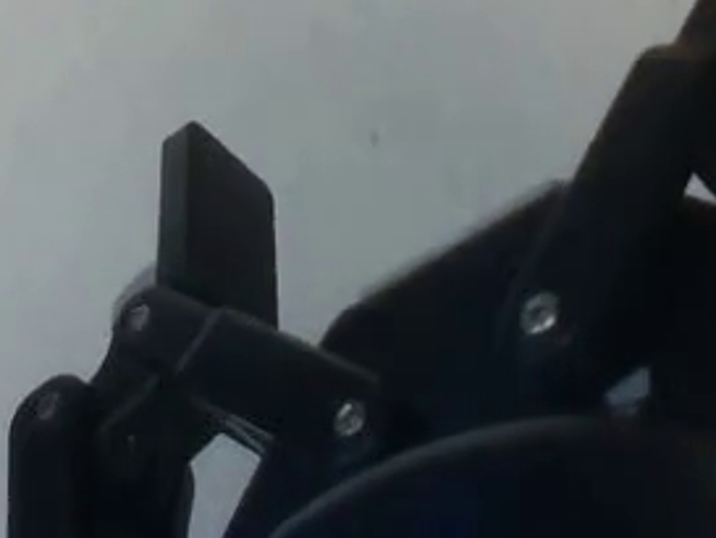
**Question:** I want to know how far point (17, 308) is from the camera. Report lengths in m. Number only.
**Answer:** 0.55

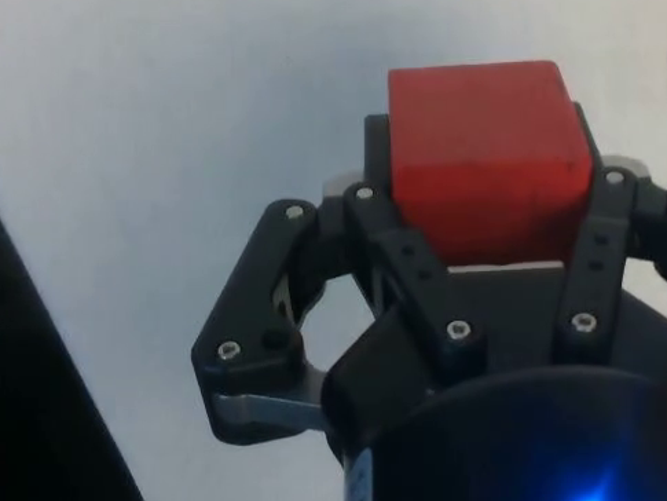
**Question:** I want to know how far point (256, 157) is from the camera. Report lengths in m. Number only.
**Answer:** 0.40

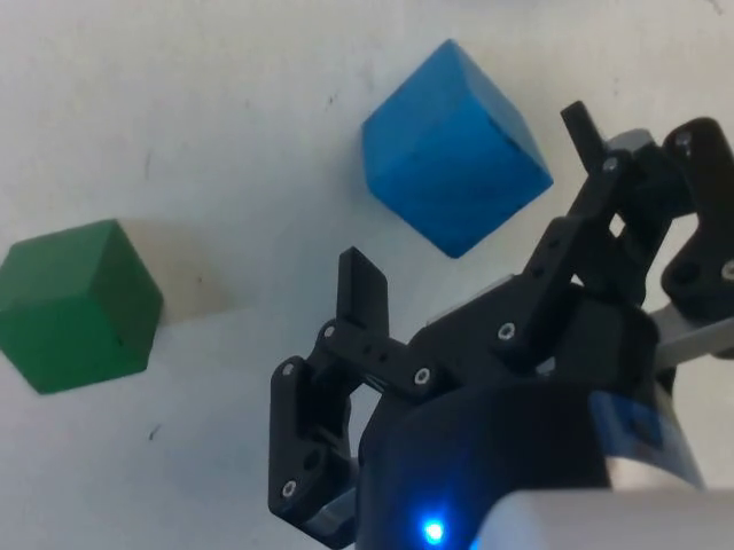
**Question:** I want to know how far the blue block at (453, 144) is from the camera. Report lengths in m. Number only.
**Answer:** 0.24

